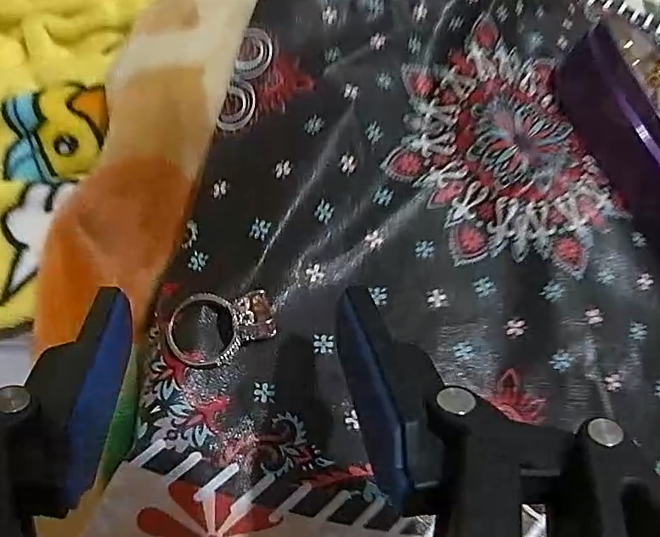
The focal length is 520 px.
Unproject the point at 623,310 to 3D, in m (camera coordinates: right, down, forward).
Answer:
(0.100, 0.018, 0.156)

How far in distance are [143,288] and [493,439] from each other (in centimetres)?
12.3

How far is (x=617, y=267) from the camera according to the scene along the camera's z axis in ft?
0.53

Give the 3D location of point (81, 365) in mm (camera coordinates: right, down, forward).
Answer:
(-44, 19, 86)

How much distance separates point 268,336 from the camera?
5.71 inches

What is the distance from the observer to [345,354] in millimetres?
118

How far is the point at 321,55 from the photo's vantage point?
18.2cm

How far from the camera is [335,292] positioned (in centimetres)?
15.4

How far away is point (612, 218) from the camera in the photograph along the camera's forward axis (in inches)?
6.69

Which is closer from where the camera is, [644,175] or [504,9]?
[644,175]

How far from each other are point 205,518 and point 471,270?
0.11m

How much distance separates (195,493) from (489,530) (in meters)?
0.09

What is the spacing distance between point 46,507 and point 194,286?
92 mm

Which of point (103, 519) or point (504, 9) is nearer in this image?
point (103, 519)

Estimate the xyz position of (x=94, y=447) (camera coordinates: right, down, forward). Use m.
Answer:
(-0.040, 0.034, 0.083)

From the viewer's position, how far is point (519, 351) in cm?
15.4

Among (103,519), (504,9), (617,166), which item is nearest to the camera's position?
(103,519)

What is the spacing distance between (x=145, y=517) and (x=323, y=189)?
111mm

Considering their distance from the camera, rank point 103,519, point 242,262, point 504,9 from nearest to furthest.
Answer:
point 103,519
point 242,262
point 504,9

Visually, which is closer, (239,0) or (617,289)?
(617,289)

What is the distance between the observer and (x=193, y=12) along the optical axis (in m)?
0.18

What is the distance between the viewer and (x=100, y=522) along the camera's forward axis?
4.73 inches
